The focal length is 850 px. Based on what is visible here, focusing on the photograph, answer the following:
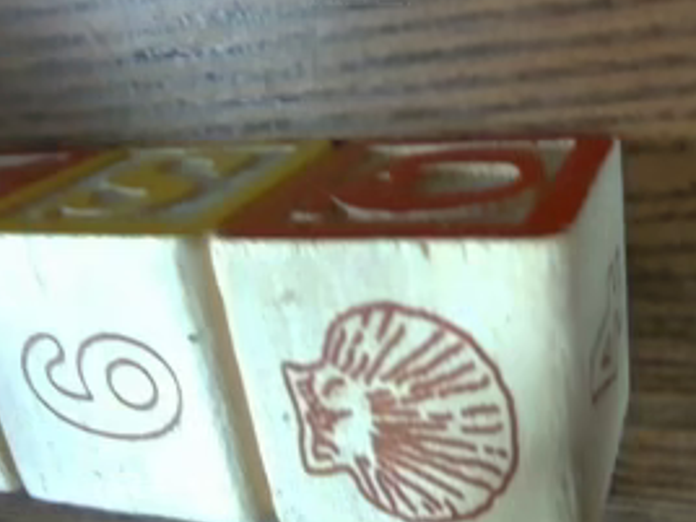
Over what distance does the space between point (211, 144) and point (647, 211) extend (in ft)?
0.166

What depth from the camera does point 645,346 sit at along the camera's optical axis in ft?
0.290

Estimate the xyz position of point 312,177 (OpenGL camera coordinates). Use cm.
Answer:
(-0.3, 0.8, -8.2)

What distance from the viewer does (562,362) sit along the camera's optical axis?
0.202ft

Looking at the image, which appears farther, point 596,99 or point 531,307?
point 596,99

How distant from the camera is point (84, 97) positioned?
0.106 metres

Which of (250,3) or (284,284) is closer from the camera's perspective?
(284,284)

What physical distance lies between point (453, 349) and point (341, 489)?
0.062 ft

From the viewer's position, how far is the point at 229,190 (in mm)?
82

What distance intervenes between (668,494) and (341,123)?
5.7cm

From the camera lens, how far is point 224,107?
0.099 meters

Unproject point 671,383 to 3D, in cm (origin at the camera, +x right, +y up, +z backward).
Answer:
(3.6, -1.3, -8.9)

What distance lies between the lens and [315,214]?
7.2cm

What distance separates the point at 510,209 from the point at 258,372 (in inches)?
1.00

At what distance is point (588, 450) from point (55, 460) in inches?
2.08

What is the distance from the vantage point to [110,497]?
3.42 inches

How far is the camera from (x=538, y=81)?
8.2cm

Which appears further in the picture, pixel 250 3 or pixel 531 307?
pixel 250 3

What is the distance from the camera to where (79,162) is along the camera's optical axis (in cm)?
10.2

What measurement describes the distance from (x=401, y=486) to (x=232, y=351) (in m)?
0.019

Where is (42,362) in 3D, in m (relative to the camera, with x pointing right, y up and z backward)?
(-0.028, -0.009, -0.082)
